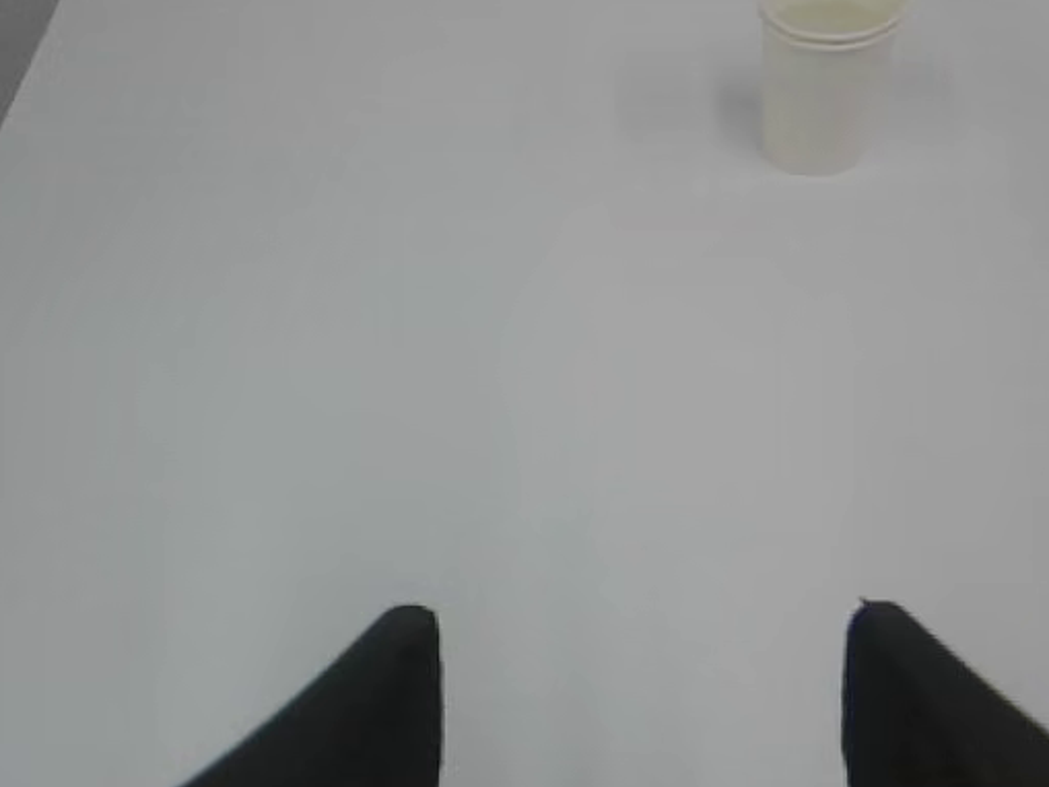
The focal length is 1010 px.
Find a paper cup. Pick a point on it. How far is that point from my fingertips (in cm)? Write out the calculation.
Where the fingertips would meet: pixel (643, 680), depth ≈ 12.0 cm
Paper cup: pixel (831, 60), depth ≈ 40.0 cm
Ahead = object depth - fingertip depth = 40.0 - 12.0 = 28.0 cm
Right of the fingertips ≈ 7.9 cm
Down from the fingertips ≈ -17.0 cm
Distance = √(ahead² + right² + down²) = √(28.0² + 7.9² + (-17.0)²) = 33.7 cm
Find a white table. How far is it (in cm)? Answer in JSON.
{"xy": [586, 425], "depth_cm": 37.5}
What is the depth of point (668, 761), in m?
0.301
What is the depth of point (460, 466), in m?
0.367
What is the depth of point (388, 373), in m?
0.395
